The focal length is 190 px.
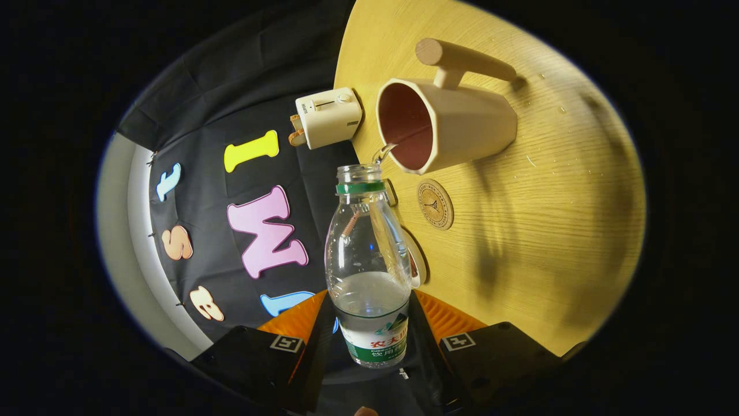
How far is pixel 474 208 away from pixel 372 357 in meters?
0.217

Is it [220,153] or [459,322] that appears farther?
[220,153]

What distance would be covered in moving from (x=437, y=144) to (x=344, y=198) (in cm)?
6.5

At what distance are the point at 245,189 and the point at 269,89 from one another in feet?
2.035

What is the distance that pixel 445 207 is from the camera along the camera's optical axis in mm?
261

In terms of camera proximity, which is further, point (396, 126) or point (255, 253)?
point (255, 253)

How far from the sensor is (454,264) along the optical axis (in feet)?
0.956

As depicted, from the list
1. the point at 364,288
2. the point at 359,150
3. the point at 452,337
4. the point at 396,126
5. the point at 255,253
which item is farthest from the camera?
the point at 255,253

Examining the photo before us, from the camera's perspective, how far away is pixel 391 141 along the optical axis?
150mm

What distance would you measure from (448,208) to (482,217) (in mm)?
60

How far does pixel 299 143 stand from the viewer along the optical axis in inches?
19.33

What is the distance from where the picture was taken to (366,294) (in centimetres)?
10.6

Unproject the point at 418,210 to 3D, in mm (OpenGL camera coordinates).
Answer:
(82, 12, -349)

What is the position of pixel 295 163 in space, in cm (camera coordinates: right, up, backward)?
(-31.8, 24.1, -68.6)

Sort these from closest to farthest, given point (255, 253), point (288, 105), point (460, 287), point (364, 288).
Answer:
point (364, 288) → point (460, 287) → point (255, 253) → point (288, 105)

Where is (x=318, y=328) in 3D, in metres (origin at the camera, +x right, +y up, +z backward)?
(-0.033, -0.075, -0.088)

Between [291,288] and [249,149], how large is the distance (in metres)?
0.709

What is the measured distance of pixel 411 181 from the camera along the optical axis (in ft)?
1.107

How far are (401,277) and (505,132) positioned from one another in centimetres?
15.0

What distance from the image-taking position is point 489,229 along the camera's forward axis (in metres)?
0.197

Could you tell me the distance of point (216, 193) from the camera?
623mm

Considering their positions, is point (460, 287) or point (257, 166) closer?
point (460, 287)

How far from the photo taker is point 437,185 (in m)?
0.264
